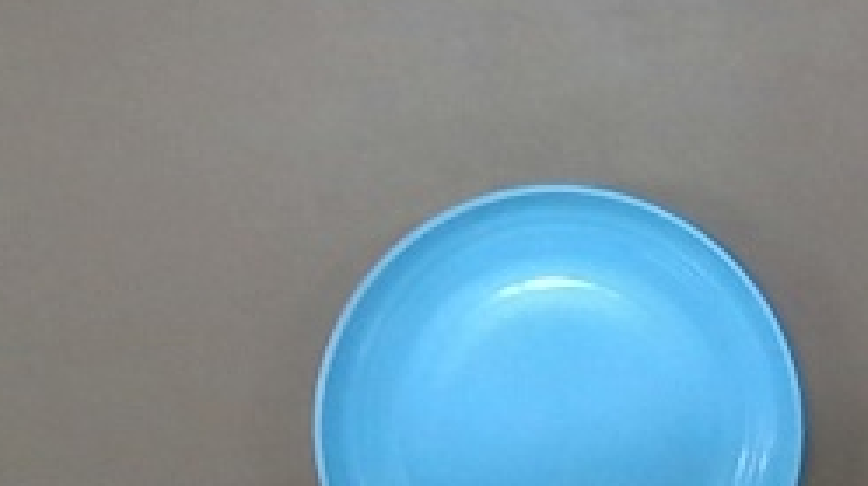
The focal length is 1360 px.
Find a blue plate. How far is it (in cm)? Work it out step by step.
Pixel: (554, 386)
Edges: (316, 428), (799, 428)
Size in the image = 799 - 316 = 483 px
Physical size ~ 19.8 cm
Distance from the camera = focal length * physical size / size in the image = 1360 * 19.8 / 483 = 55.8 cm
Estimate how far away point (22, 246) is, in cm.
58.4
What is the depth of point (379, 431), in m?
0.57
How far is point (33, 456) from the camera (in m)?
0.58
